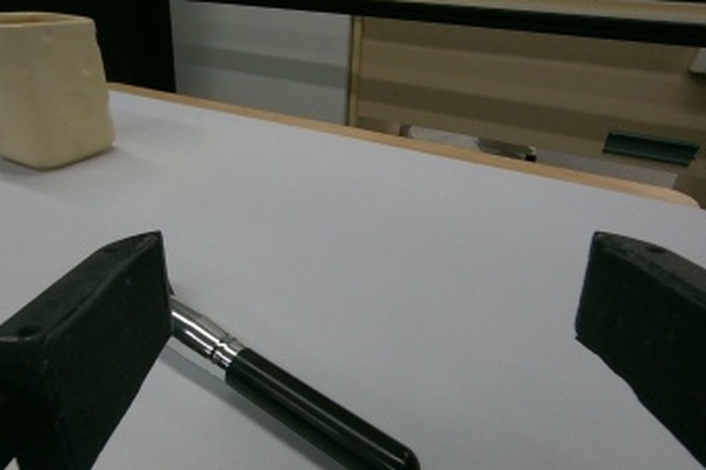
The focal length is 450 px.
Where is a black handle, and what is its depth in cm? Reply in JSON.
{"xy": [332, 427], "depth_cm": 15.4}
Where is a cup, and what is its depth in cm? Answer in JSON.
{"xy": [27, 52], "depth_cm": 32.0}
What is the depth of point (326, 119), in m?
1.610
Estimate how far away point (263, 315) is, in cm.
22.3
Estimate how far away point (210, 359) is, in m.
0.181
